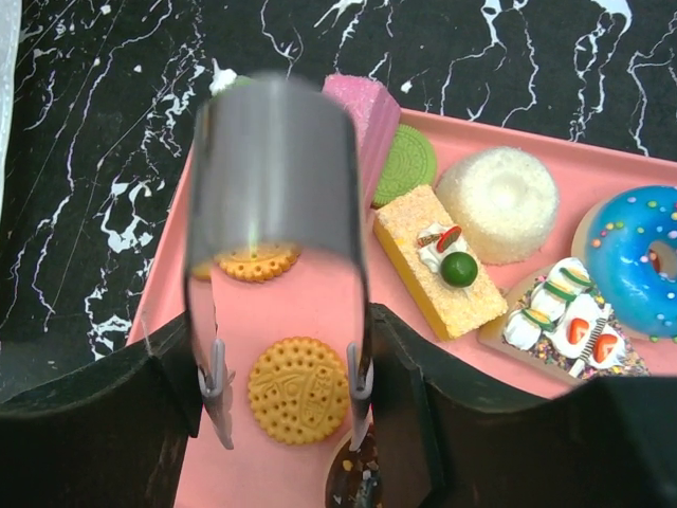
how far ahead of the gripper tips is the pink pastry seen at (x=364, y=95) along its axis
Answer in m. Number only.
0.095
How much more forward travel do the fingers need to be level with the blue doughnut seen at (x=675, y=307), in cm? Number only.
1.8
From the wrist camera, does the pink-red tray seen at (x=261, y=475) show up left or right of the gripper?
left
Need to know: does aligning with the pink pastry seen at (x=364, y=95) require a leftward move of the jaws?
no
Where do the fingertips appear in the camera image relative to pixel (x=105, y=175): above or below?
below
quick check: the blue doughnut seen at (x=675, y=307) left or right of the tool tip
right
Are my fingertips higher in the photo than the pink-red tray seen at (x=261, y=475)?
yes
